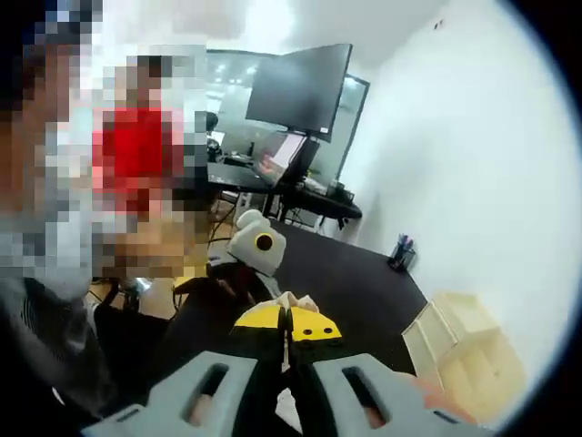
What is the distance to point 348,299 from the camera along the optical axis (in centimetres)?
44.3

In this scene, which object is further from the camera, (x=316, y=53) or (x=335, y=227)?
(x=335, y=227)

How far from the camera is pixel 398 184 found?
0.966 m

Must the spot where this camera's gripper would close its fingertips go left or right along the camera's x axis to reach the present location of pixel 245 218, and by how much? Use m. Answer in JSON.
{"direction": "left", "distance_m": 0.078}

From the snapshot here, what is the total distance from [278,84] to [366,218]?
1.048 meters

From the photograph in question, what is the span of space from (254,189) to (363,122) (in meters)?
1.989

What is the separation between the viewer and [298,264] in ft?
1.743

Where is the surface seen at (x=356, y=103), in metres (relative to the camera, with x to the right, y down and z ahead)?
(0.901, -1.552, 2.157)

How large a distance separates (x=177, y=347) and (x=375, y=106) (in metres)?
2.315

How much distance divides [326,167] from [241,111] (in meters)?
1.411

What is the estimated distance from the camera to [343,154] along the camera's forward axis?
2423mm

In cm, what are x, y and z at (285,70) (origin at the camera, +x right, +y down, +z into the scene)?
(-1.5, -66.1, 67.7)

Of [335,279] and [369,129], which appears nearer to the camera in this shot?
[335,279]

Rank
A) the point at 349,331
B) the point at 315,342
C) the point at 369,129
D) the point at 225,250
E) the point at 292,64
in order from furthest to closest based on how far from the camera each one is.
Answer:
the point at 369,129, the point at 292,64, the point at 349,331, the point at 225,250, the point at 315,342

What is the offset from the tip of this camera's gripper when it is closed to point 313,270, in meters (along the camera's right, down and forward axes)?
(0.056, 0.092, 0.394)

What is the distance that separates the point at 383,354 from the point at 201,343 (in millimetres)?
345

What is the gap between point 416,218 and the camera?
2.411ft

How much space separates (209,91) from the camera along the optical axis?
2.204m

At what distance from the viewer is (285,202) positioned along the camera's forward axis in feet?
4.436

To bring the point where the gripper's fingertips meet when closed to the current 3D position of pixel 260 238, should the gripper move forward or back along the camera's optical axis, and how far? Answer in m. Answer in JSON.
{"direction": "forward", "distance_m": 0.137}

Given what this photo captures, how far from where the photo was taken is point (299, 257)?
568 mm

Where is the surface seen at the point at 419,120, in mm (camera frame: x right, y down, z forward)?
(748, -560, 812)

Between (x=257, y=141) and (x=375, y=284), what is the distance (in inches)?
90.32

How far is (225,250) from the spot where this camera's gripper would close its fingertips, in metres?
0.178

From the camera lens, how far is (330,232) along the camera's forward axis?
2.116m

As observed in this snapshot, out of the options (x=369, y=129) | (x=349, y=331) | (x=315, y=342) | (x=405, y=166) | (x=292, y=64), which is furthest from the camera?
(x=369, y=129)

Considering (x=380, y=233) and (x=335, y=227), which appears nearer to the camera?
(x=380, y=233)
